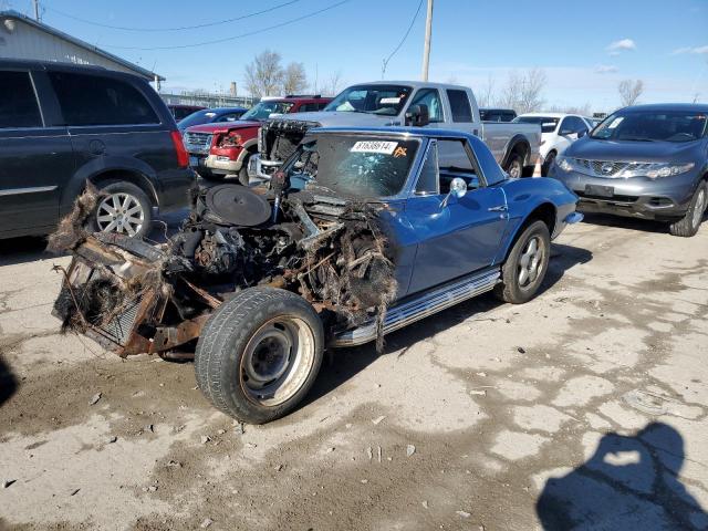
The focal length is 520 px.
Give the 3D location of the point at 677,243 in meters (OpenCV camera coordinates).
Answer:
(5.07, -0.34, 8.16)

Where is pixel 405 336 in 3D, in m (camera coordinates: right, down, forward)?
(0.44, 0.62, 4.49)

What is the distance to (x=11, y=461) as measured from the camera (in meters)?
2.75

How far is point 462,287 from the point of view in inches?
177

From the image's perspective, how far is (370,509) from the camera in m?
2.55

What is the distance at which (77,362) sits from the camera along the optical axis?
12.5ft

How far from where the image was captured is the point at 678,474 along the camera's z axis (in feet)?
9.47

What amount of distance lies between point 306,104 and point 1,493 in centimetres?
1116

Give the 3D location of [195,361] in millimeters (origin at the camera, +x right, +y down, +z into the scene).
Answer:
(-892, 538, 2928)

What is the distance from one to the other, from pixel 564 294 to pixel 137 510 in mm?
4745

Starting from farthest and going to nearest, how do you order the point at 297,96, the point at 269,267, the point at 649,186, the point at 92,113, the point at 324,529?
the point at 297,96 → the point at 649,186 → the point at 92,113 → the point at 269,267 → the point at 324,529

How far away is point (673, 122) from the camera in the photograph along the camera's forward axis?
8.92 meters

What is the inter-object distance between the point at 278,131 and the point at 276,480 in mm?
4411

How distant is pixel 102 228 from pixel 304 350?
12.6 feet

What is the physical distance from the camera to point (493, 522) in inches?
98.4

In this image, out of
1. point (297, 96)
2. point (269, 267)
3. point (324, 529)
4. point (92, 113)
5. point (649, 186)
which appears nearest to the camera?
point (324, 529)

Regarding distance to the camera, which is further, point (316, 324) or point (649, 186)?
point (649, 186)

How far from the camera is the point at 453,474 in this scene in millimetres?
2828

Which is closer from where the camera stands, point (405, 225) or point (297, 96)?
point (405, 225)

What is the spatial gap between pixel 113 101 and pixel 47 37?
18.2 m

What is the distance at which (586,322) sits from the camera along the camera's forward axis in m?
5.01

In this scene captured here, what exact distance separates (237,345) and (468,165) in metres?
2.99
